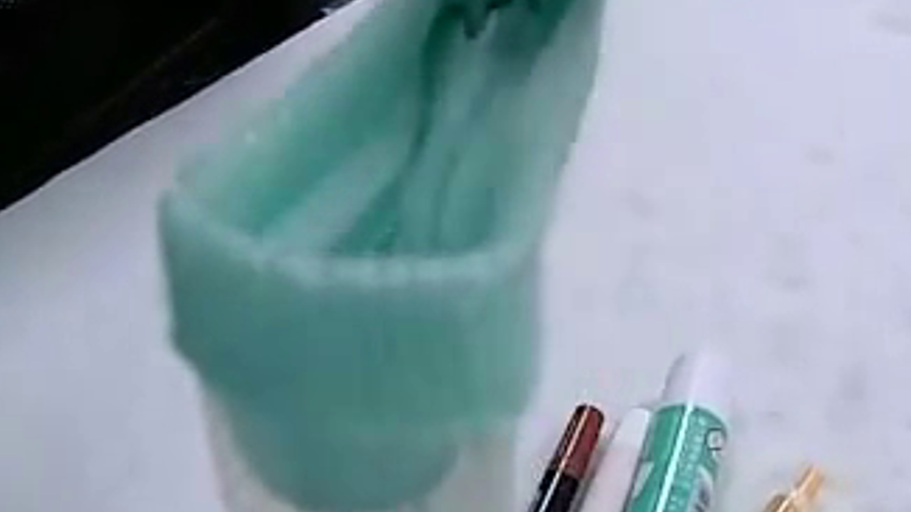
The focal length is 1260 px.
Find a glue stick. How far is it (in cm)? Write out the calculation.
Location: (686, 437)
Edges: (636, 484), (711, 506)
Apparent span = sqrt((711 - 636)^2 + (506 - 484)^2) = 78 px
Physical span: about 2.0 cm
Distance from the camera = focal length * physical span / apparent span = 1260 * 2.0 / 78 = 32.3 cm
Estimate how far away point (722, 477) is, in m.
0.335
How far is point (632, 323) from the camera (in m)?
0.380
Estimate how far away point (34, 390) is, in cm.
41.6
